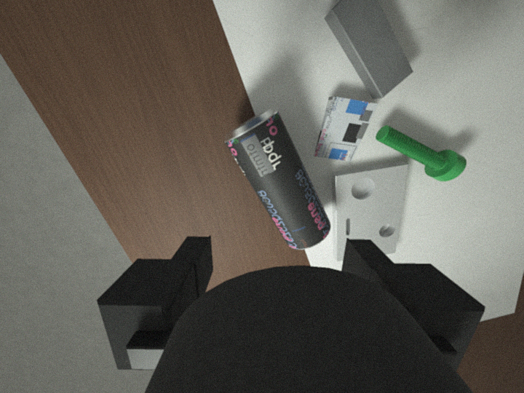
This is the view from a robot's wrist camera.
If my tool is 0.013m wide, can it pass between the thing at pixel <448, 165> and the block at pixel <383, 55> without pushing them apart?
yes

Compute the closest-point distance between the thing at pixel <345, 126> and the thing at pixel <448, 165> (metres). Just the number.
0.011

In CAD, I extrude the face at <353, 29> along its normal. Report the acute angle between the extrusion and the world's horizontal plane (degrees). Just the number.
90

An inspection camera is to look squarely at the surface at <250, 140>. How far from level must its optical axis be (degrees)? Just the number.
82

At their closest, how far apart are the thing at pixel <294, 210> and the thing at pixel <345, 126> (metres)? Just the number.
0.024

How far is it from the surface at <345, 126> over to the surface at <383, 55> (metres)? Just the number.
0.060

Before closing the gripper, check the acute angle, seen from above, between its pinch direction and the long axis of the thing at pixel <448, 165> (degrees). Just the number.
23

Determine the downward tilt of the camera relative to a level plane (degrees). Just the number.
66

